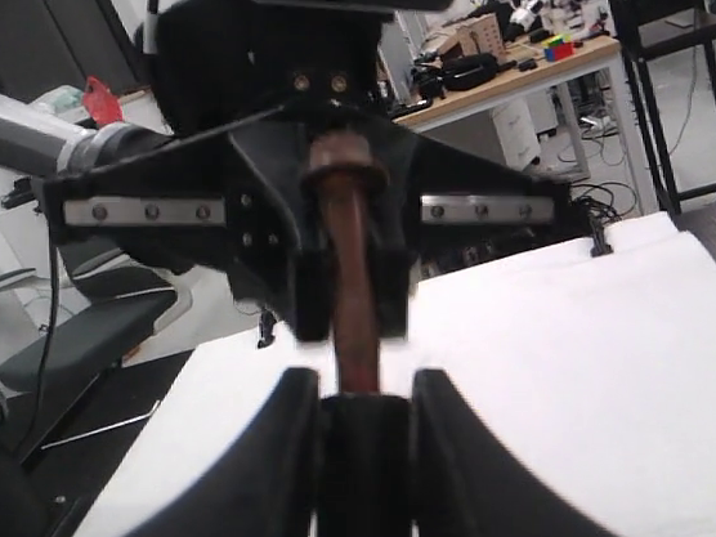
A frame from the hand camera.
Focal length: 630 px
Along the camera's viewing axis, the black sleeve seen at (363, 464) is 11 centimetres out.
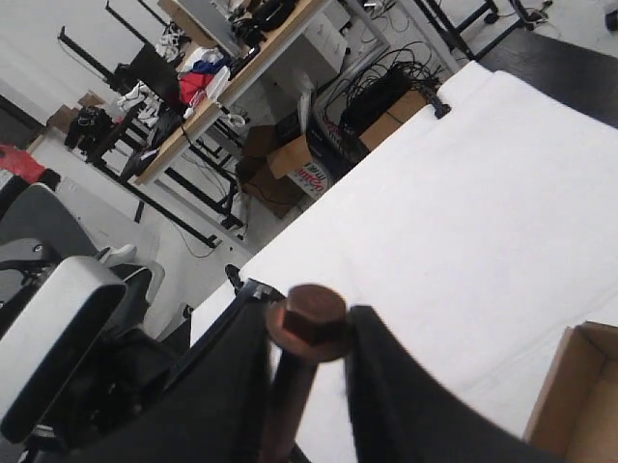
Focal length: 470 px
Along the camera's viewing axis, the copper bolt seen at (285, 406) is 11 centimetres out.
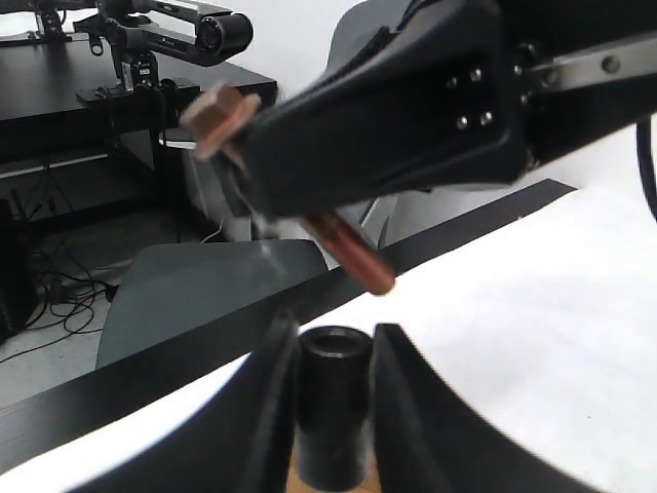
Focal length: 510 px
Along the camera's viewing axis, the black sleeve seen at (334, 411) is 11 centimetres out.
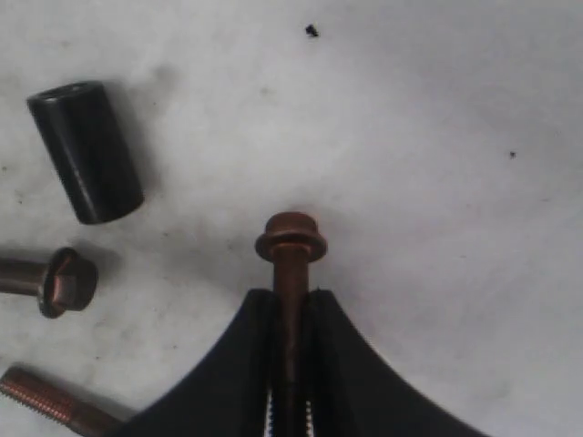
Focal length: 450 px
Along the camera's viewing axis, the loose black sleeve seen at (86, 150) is 12 centimetres out.
